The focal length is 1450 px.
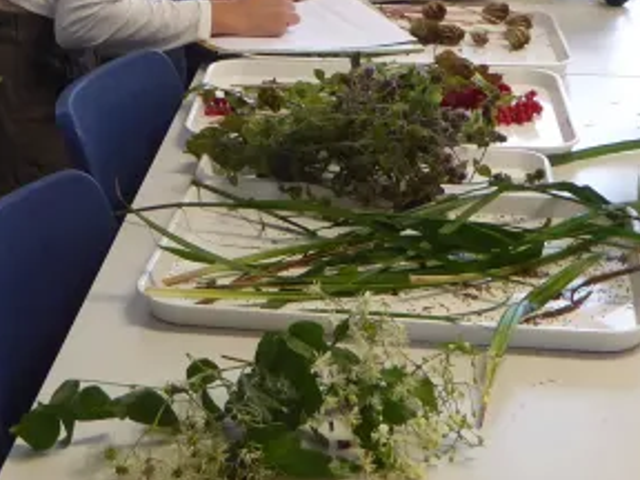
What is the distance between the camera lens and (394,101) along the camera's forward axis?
182 cm

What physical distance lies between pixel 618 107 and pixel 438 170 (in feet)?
2.18

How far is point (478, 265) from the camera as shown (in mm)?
1573

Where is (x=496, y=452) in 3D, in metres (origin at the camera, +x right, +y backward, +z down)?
(0.16, -1.29, 0.19)

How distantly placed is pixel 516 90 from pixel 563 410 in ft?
3.35

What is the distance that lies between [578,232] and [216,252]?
410mm

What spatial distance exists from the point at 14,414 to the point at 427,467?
1.67 ft

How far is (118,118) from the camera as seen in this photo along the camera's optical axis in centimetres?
215

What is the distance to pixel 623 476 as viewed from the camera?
1260 millimetres

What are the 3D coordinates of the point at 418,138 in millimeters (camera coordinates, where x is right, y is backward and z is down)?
(116, -1712, -119)

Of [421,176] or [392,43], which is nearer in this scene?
[421,176]

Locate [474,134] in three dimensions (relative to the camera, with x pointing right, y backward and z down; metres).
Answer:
(0.20, -1.90, -0.14)

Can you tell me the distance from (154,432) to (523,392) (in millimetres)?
367

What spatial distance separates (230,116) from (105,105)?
278mm

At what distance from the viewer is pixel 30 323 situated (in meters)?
1.61

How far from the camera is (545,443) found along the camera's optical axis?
1.31 metres

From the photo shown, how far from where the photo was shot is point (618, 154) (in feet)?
6.75

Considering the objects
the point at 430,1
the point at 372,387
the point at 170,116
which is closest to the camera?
the point at 372,387

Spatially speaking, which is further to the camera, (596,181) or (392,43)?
(392,43)

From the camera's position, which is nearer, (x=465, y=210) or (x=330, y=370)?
(x=330, y=370)

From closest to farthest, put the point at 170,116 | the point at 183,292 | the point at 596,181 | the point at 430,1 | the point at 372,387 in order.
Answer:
1. the point at 372,387
2. the point at 183,292
3. the point at 596,181
4. the point at 170,116
5. the point at 430,1

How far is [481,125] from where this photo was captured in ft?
6.26

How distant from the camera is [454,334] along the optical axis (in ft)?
4.80
